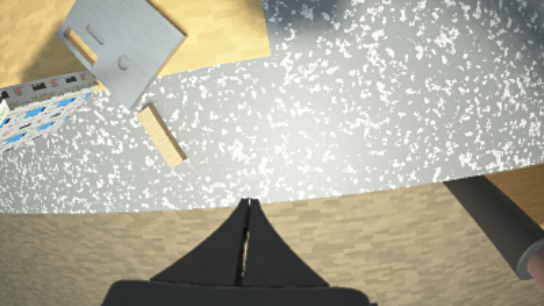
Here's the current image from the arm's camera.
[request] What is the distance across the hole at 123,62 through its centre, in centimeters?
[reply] 2.1
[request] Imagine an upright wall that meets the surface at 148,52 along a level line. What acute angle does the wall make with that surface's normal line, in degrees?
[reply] 0
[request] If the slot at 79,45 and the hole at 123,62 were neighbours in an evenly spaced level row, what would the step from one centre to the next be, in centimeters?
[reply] 8.1
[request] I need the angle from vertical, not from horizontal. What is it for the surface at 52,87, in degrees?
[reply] 0
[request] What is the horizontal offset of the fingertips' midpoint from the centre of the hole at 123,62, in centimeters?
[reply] 21.7
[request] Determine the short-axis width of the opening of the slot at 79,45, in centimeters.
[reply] 1.6
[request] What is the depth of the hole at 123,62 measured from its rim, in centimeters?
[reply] 0.7
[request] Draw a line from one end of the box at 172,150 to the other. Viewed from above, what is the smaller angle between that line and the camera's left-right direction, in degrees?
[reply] 59
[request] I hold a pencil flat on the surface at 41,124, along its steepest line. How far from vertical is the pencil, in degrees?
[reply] 0
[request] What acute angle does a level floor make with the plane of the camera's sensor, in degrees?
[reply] 20
